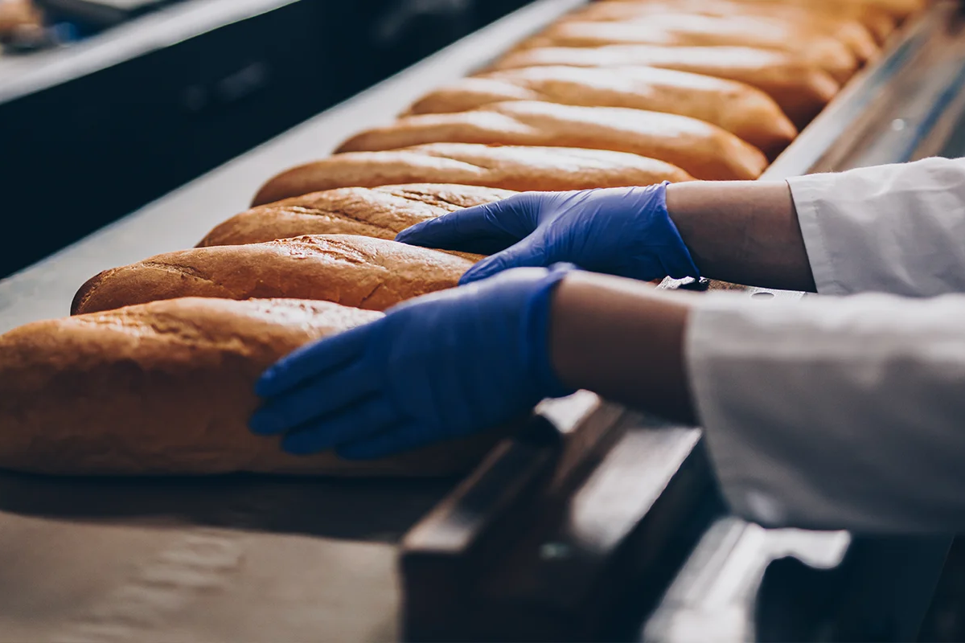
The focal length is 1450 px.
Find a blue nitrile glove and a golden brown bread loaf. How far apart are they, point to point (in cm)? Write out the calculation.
Blue nitrile glove: pixel (418, 370), depth ≈ 78.9 cm
Golden brown bread loaf: pixel (155, 395), depth ≈ 85.8 cm
Gap in the image plane ≈ 15.4 cm
Depth gap = 85.8 − 78.9 = 6.9 cm
Straight-line distance = √(gap in the image plane² + depth gap²) = √(15.4² + 6.9²) = 16.9 cm
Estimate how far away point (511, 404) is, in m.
0.789
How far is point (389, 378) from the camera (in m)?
0.797
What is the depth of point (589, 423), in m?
0.786
